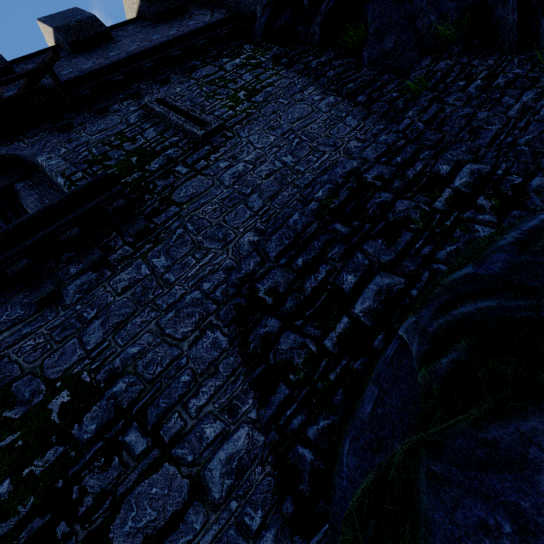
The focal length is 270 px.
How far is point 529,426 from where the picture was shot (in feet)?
4.12

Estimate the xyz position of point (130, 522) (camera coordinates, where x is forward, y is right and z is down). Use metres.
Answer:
(2.92, -1.52, 2.68)

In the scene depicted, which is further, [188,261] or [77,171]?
[77,171]

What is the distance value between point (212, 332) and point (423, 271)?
3.12m

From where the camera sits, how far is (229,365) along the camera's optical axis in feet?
12.3

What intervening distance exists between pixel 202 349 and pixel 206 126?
5.32 metres

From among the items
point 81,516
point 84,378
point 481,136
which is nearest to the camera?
point 81,516

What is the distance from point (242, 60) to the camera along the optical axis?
8.55m

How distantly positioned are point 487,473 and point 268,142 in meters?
6.54

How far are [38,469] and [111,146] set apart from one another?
20.5 ft

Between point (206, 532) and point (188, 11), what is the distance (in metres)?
14.2

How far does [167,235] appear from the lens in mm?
4957

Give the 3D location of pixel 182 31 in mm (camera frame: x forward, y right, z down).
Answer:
(8867, -2923, -7828)

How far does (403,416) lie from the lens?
107 inches

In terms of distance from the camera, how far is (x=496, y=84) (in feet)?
20.7

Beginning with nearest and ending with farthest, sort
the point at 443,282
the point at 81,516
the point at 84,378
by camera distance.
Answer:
the point at 443,282 < the point at 81,516 < the point at 84,378

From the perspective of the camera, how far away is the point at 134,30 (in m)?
9.04

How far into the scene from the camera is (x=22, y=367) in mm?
3793

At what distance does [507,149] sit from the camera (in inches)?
203

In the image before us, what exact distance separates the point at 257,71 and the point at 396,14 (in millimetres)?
4284

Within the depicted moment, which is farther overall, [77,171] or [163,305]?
[77,171]

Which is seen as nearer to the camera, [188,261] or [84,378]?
[84,378]

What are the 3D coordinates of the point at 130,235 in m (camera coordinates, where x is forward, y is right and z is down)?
(4.99, -2.60, -0.68)
